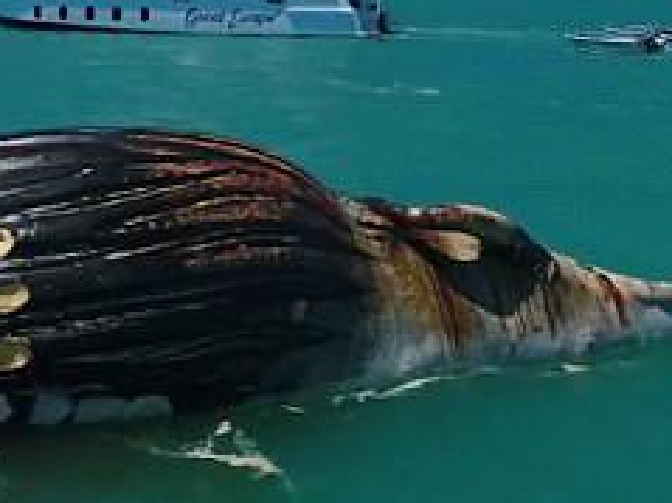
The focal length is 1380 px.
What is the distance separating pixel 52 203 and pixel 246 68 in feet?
180

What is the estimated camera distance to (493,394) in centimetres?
1447

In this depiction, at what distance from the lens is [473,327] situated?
1494 cm

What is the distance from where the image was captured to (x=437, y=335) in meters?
14.6

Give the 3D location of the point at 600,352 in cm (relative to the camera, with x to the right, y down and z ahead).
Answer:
(290, 113, 1608)

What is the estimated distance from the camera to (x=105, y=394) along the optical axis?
12.2 meters

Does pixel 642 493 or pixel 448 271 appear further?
pixel 448 271

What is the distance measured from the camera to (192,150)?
1290cm

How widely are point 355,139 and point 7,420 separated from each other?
2692 centimetres

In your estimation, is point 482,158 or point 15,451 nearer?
point 15,451

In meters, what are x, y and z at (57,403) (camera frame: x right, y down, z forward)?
(-2.46, 1.36, 12.08)

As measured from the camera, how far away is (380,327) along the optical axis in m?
13.9

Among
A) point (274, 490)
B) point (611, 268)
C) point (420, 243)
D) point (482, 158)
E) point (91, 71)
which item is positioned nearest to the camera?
point (274, 490)

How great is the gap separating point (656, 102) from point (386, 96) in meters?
10.2

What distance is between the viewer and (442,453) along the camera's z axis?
12.9 meters

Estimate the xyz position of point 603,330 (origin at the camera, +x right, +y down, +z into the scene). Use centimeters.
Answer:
(295, 88, 1616)

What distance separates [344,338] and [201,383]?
5.23 ft

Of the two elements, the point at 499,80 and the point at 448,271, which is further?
the point at 499,80

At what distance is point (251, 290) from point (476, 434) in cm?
261

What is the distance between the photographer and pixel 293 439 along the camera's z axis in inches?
505

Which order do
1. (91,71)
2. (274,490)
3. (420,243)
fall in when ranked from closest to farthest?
(274,490), (420,243), (91,71)

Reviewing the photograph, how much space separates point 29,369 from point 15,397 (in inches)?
11.9

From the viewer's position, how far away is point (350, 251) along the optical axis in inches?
534
